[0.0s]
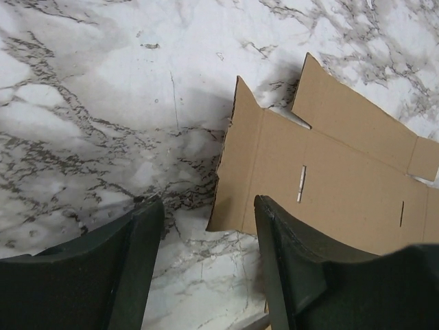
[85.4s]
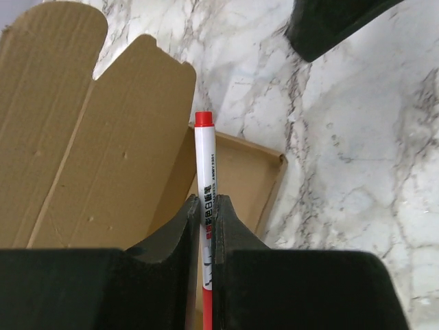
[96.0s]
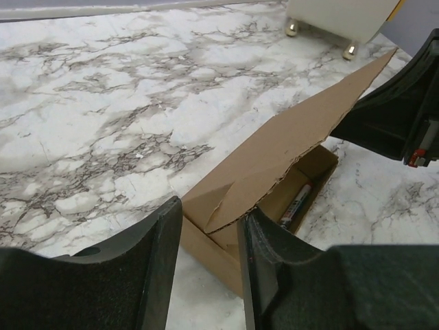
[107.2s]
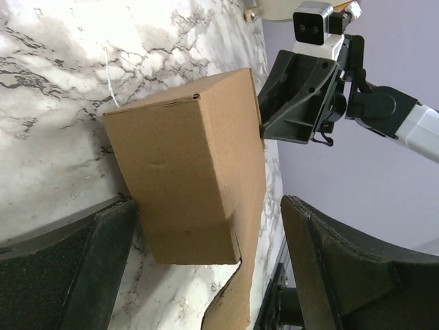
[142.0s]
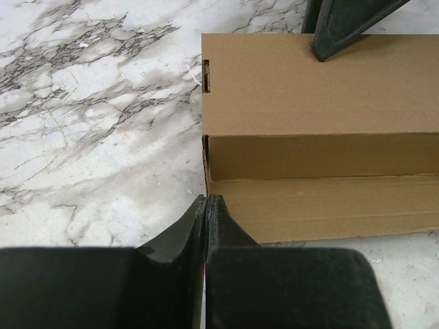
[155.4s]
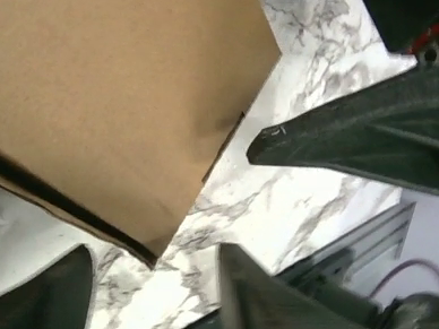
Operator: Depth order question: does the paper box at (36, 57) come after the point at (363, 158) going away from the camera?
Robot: nope
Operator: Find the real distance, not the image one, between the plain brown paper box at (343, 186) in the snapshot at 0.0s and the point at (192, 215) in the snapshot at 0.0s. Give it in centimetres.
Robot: roughly 15.6 cm
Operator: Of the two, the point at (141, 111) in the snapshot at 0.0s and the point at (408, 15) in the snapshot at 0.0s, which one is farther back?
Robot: the point at (408, 15) in the snapshot at 0.0s
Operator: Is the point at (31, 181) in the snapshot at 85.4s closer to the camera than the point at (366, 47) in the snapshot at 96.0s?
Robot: yep
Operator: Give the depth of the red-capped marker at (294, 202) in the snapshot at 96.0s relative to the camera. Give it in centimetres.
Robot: roughly 31.5 cm
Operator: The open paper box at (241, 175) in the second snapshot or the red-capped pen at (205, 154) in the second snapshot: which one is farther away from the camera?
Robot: the open paper box
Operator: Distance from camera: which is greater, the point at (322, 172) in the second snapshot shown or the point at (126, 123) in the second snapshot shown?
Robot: the point at (322, 172) in the second snapshot shown
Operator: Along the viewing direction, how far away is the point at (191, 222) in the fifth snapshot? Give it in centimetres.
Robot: roughly 10.1 cm
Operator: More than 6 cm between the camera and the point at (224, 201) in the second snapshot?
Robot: yep
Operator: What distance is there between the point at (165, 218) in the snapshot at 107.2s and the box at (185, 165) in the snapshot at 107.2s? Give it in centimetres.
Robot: roughly 3.5 cm
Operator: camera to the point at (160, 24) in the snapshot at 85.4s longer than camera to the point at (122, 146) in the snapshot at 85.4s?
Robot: yep
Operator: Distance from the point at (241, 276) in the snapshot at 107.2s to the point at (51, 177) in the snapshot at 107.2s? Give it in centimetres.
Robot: roughly 10.9 cm
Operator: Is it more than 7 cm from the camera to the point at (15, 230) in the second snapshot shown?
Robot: yep
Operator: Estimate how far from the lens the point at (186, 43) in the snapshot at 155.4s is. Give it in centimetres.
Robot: roughly 12.9 cm
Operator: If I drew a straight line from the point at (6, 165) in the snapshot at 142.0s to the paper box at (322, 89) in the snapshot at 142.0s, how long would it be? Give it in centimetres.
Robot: roughly 22.9 cm
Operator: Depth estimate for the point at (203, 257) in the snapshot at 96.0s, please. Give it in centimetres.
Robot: roughly 24.1 cm
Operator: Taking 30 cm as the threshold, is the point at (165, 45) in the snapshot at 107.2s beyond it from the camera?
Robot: nope
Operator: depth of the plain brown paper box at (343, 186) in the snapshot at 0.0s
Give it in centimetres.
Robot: roughly 24.9 cm
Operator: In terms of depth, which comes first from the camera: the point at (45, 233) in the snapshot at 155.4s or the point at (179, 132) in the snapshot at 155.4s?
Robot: the point at (179, 132) in the snapshot at 155.4s
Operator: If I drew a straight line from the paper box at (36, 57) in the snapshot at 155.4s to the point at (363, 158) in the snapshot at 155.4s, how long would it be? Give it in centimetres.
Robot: roughly 11.0 cm
